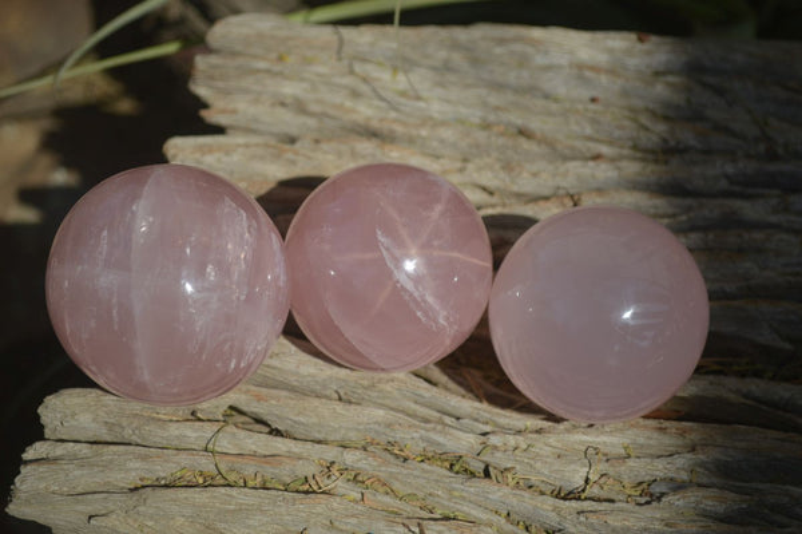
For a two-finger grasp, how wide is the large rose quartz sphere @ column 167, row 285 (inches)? 2.3
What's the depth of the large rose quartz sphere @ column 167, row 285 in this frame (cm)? 25.0
